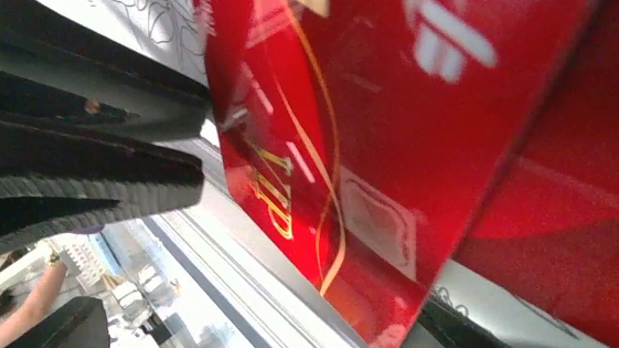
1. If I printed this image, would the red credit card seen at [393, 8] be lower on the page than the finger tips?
No.
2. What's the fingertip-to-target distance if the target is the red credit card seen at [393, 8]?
Close to 71mm.
